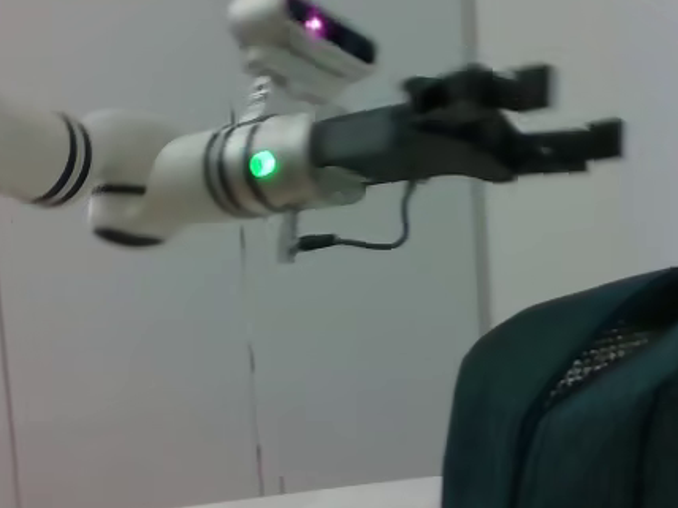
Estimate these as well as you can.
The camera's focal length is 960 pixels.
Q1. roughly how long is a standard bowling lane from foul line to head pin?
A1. about 18 metres (60 feet)

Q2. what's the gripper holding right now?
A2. nothing, it's empty

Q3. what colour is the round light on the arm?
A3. bright green

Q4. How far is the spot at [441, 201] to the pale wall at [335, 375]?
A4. 0.32 m

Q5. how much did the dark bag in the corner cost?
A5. i can't tell its price from a photo.

